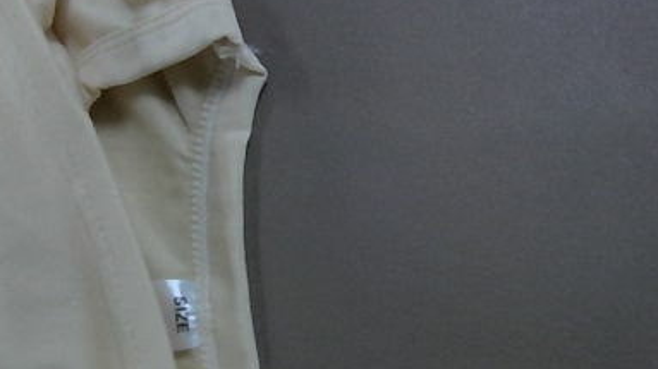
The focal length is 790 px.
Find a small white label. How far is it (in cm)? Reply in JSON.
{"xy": [177, 297], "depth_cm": 23.1}
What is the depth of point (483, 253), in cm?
22.9
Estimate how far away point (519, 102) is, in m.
0.237
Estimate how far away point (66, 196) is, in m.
0.230
